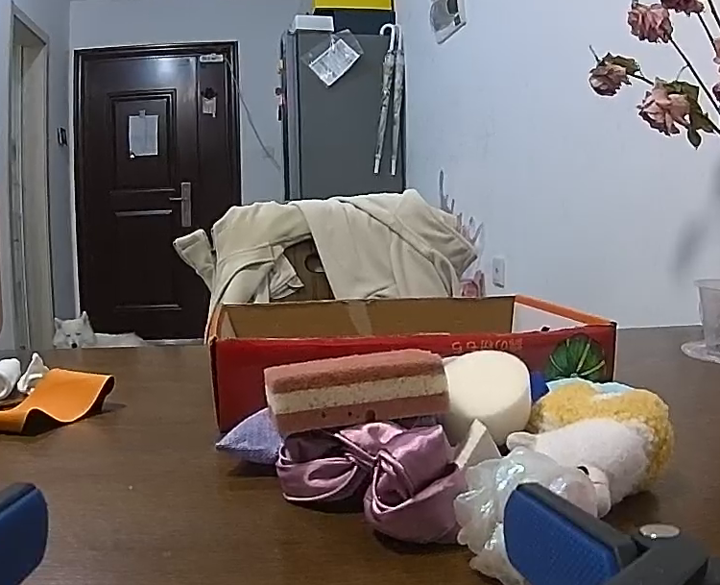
Question: Hey, which is nearer the camera, the surface at (170, 170) or the surface at (407, 308)?
Answer: surface at (407, 308)

Question: Please report the distance between the lens and the surface at (354, 56). Measure in centimeters. A rough figure will do. Leave out the unit.
Answer: 330

Question: Does the surface at (595, 35) lie beyond 200 cm of the camera? True or false?
Answer: False

Question: depth from camera for the surface at (456, 513)
Measure in centimeters. A rough figure will do. Leave out the unit.
Answer: 31

Question: Relative to the surface at (395, 429), how far back does the surface at (495, 25) sit? Measure in centimeters. A rough figure will do. Leave out the unit.
Answer: 174

Question: What's the distance between the surface at (170, 170) and the surface at (495, 25)? Measure in centimeters. A rough figure will do. Leave out the unit.
Answer: 327

Question: Measure the straight-line distance from the surface at (407, 308) to the surface at (595, 35). Measure in centimeters. A rough figure will do. Leave out the unit.
Answer: 109

